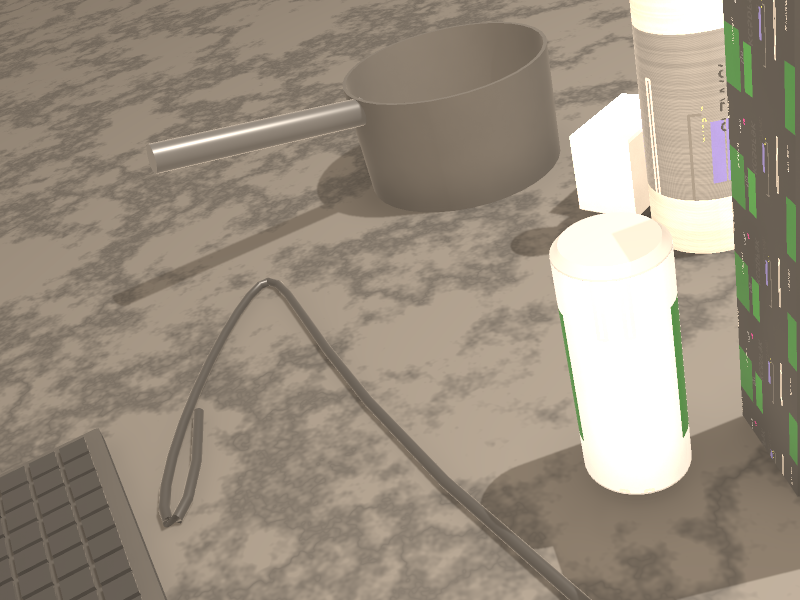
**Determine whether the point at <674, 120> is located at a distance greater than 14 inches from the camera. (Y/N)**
Y

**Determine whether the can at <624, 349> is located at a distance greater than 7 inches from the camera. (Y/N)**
Y

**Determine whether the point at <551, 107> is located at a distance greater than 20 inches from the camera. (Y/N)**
Y

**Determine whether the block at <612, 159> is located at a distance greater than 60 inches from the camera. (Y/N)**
N

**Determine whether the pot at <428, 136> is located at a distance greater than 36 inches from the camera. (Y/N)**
N

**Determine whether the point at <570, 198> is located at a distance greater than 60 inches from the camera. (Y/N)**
N

